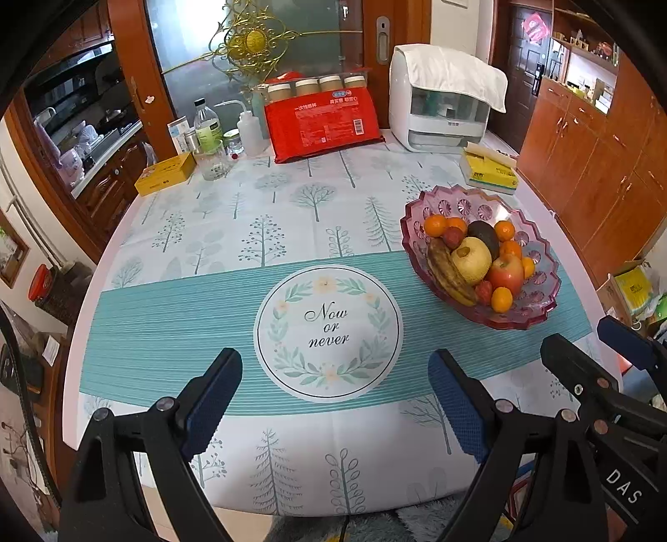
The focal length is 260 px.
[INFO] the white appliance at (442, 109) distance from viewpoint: 487 millimeters
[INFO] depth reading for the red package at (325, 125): 537 millimeters
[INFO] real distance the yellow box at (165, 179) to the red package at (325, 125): 469 millimeters
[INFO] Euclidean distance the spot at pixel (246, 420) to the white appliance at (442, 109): 745 millimeters
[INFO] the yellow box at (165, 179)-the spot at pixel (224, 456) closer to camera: the spot at pixel (224, 456)
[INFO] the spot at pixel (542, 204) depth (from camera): 479 millimeters
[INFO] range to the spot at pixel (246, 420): 276 millimeters
